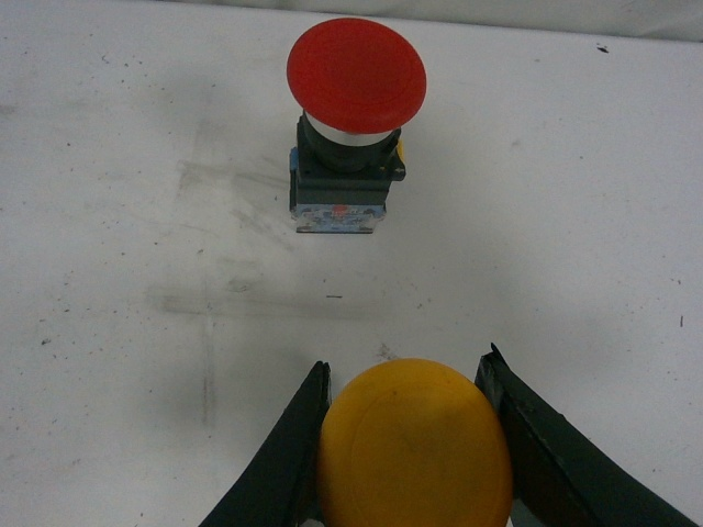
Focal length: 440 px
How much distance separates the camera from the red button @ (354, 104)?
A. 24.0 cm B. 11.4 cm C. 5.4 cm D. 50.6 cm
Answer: B
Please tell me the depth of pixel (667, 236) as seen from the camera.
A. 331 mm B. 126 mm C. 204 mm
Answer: C
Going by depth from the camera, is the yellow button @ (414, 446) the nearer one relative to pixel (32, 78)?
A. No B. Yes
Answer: B
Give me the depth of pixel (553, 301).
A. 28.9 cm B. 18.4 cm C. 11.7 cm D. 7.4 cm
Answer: B
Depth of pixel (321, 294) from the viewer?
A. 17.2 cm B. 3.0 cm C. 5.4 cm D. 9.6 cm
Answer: A
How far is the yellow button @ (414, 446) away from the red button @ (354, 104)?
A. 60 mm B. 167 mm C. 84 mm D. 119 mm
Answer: C
